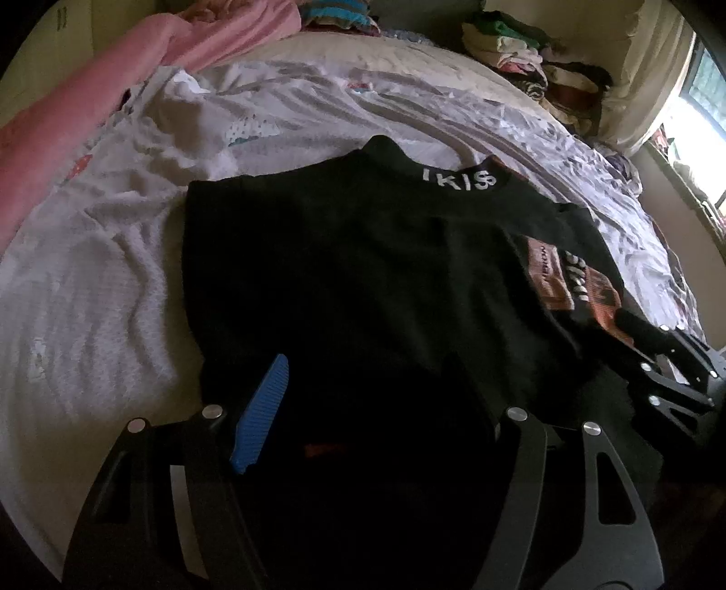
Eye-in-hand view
In the actual world, the surface at (236, 101) is how far from the surface at (463, 281)?
=> 0.306 metres.
What's the distance from my viewpoint to the surface at (443, 302)?
=> 0.144 metres.
Depth of the surface at (516, 84) from the viewer?
=> 1.038 metres.
Could you tell me how far apart the surface at (483, 277) and the surface at (516, 84) really are?
=> 1.604 metres.
If you stretched a string from the surface at (381, 275) straight to the surface at (443, 302), how long would it be?
=> 0.036 metres.
camera to the surface at (381, 275) distance pls
=> 0.146 metres.
Along the optical axis, what's the offset from the surface at (483, 277) to the surface at (236, 101)?
=> 0.082 metres.
